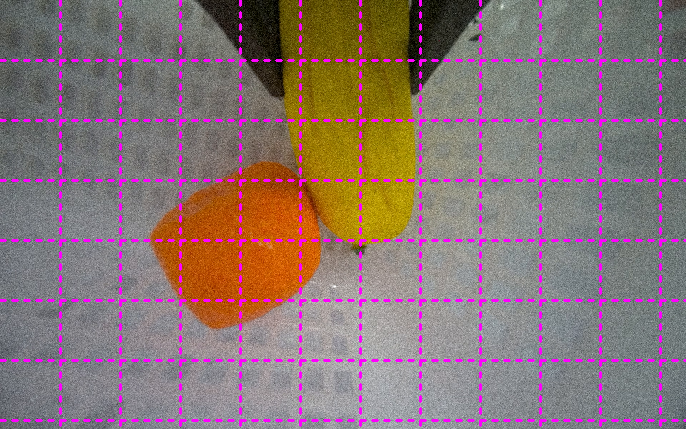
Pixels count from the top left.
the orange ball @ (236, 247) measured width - 2.0 inches
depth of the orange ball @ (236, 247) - 2.8 inches
